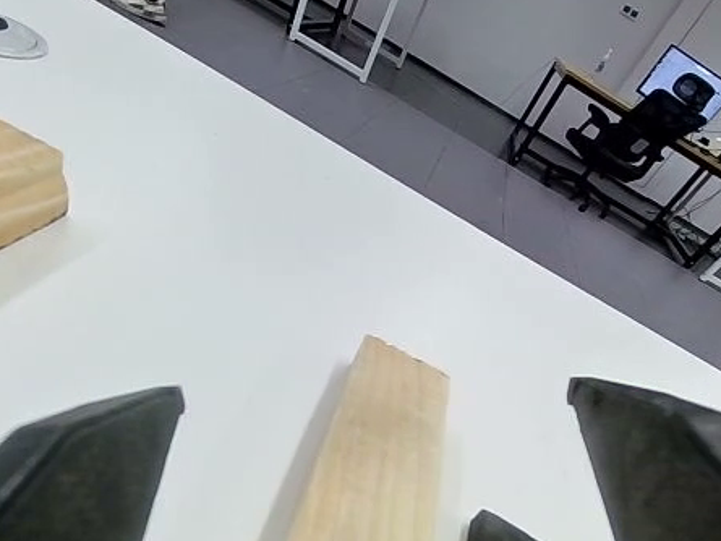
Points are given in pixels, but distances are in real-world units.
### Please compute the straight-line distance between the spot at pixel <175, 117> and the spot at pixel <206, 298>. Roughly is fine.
About 0.17 meters.

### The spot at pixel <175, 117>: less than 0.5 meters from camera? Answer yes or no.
Yes.

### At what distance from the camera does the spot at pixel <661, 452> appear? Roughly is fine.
About 0.06 meters.

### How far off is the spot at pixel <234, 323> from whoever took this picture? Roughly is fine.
About 0.22 meters.

